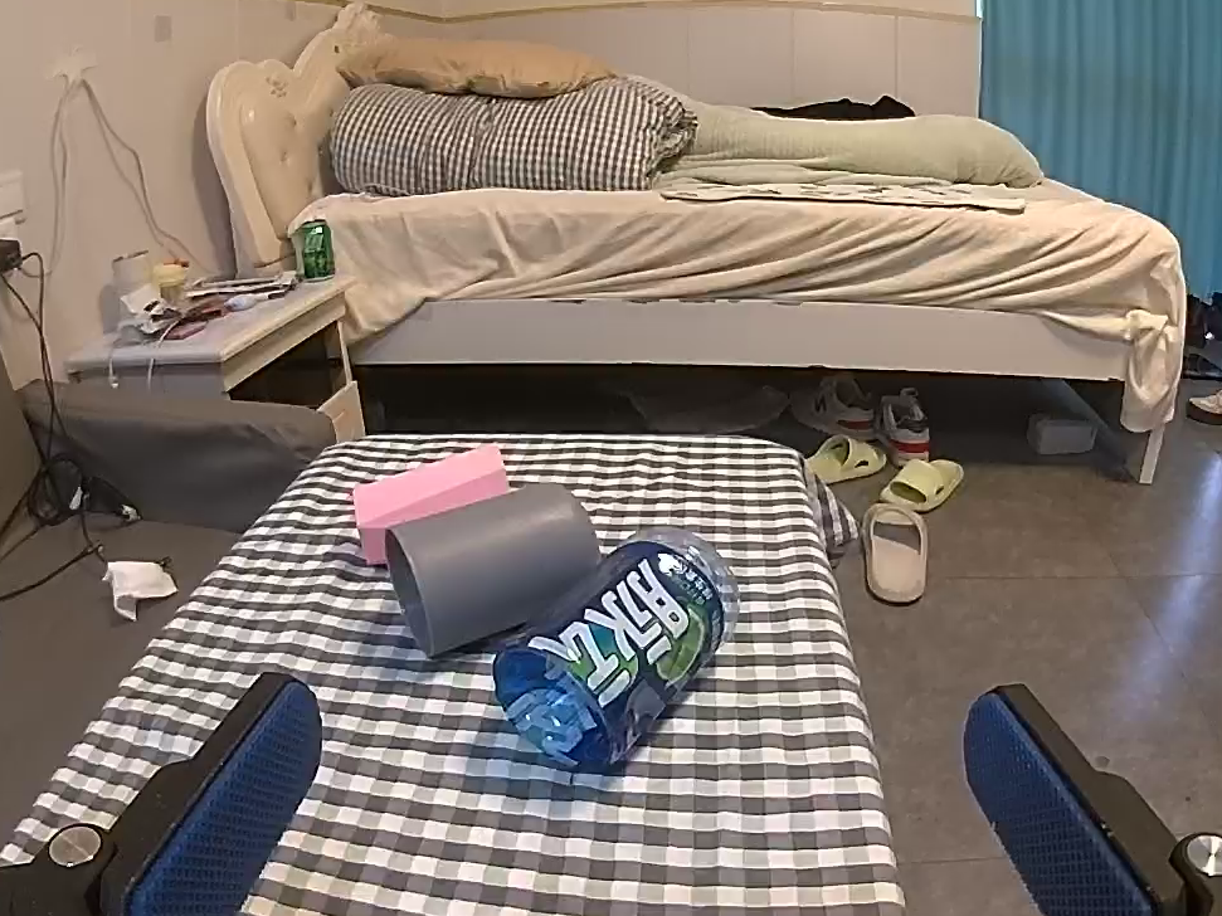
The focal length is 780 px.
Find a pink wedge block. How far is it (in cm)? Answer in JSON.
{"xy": [475, 473], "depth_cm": 46.2}
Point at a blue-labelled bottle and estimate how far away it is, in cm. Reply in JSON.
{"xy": [594, 672], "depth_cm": 30.0}
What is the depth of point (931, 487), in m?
1.532
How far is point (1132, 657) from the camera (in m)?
1.063
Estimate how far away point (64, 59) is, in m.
0.970
